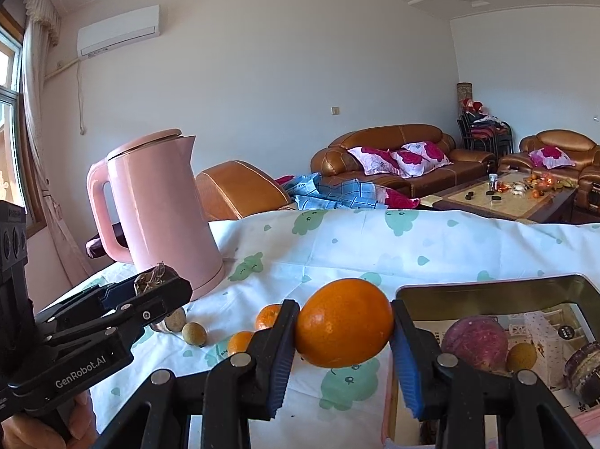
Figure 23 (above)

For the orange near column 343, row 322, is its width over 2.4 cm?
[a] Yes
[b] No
[a]
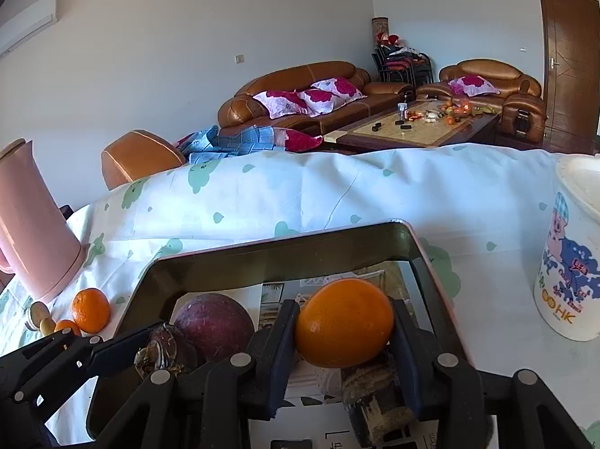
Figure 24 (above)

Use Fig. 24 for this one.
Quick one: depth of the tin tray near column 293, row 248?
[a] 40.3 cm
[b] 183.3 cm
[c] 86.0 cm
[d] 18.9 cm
[d]
